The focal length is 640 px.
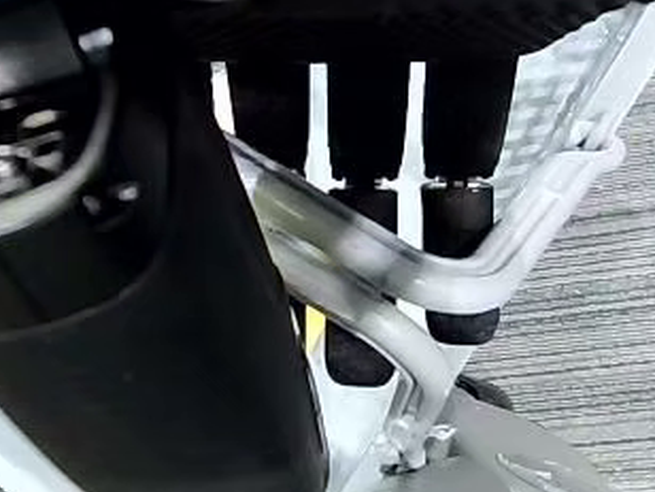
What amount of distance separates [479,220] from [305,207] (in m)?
0.037

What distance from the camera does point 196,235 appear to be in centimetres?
6.1

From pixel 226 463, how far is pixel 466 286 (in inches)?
2.04

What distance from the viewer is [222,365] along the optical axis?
70 millimetres

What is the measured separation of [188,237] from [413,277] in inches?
2.12

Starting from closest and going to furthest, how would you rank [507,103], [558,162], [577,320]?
[507,103] < [558,162] < [577,320]

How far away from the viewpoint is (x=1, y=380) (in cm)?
6.5

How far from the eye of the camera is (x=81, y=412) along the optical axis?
0.223 ft

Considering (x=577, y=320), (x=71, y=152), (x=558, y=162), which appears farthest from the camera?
(x=577, y=320)

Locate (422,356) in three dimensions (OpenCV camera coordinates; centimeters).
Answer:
(1.7, 2.0, 11.5)

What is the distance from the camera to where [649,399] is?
58.5cm

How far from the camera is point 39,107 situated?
0.055 m

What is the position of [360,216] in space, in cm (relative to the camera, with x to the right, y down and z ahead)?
(0.5, -0.5, 10.4)

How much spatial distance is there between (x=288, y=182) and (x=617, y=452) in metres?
0.583

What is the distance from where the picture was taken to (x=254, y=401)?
0.253 ft

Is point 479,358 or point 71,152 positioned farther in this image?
point 479,358

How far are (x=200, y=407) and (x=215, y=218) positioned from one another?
2.3 centimetres

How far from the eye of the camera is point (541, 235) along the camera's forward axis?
0.414ft

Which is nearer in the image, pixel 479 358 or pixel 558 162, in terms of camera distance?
pixel 558 162

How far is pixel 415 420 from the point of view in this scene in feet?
0.503

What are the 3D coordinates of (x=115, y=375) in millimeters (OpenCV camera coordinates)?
(-22, 13, 65)

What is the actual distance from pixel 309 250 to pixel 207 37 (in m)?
0.046

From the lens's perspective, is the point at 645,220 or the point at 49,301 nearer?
the point at 49,301
